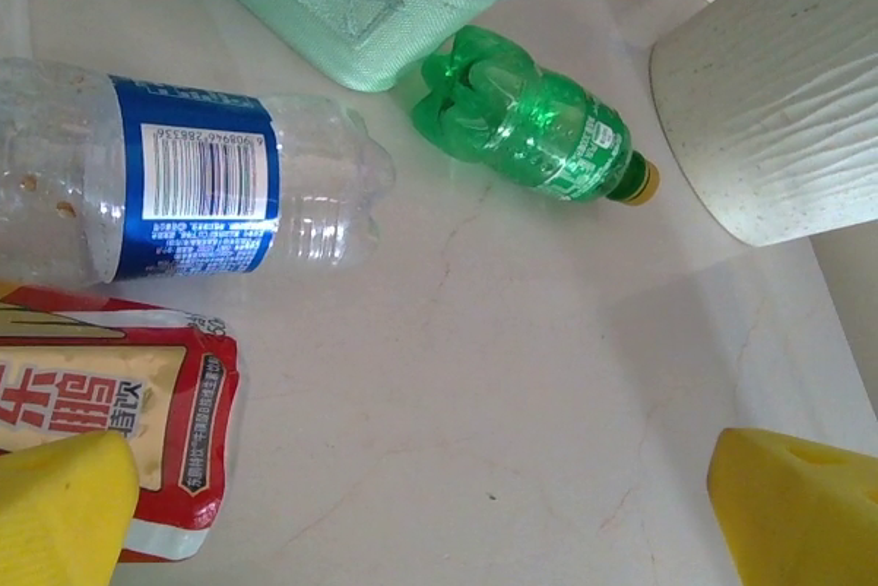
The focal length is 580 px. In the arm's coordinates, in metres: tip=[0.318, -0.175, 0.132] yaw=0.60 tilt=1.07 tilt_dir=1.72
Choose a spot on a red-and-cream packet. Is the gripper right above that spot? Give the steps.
Red-and-cream packet: pixel (46, 364)
Going straight down, the gripper lands at: (186, 493)
Gap right in the picture ≈ -0.051 m
Gap up in the picture ≈ 0.020 m
Picture right, in the arm's axes = (cos(yaw), sin(yaw)) = (cos(0.60), sin(0.60)) = (0.825, 0.565)
Picture up, in the arm's axes = (-sin(yaw), cos(yaw)) = (-0.565, 0.825)
Move = gap right · picture right + gap up · picture up = -0.051 · (0.825, 0.565) + 0.020 · (-0.565, 0.825) = (-0.053, -0.012) m
Goal = tip + move = (0.318, -0.175) + (-0.053, -0.012) = (0.265, -0.187) m
Distance to move = √((-0.053)² + (-0.012)²) = 0.054 m
Lined up (within 0.02 m)? 0.054 ≥ 0.02, so no
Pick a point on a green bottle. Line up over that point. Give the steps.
Green bottle: pixel (506, 114)
Going straight down, the gripper lands at: (186, 493)
Gap right in the picture ≈ 0.102 m
Gap up in the picture ≈ 0.161 m
Picture right, in the arm's axes = (cos(yaw), sin(yaw)) = (cos(0.60), sin(0.60)) = (0.825, 0.565)
Picture up, in the arm's axes = (-sin(yaw), cos(yaw)) = (-0.565, 0.825)
Move = gap right · picture right + gap up · picture up = 0.102 · (0.825, 0.565) + 0.161 · (-0.565, 0.825) = (-0.007, 0.190) m
Goal = tip + move = (0.318, -0.175) + (-0.007, 0.190) = (0.311, 0.015) m
Distance to move = √((-0.007)² + 0.190²) = 0.190 m
Already lined up (within 0.02 m)? 0.190 ≥ 0.02, so no
